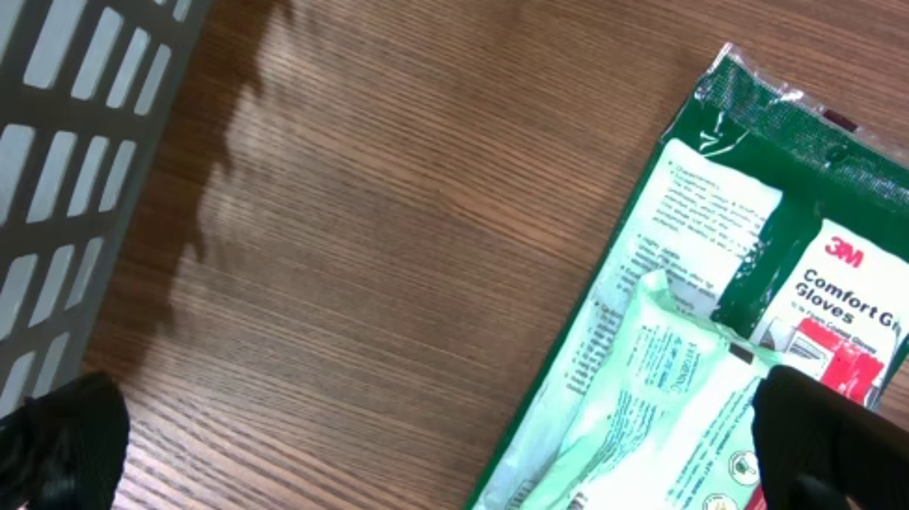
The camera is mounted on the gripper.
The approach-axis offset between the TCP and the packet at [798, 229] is 0.149 metres.
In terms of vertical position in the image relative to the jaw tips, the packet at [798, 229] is further up.
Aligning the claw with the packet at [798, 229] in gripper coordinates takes 0.150 metres right and 0.053 metres down.
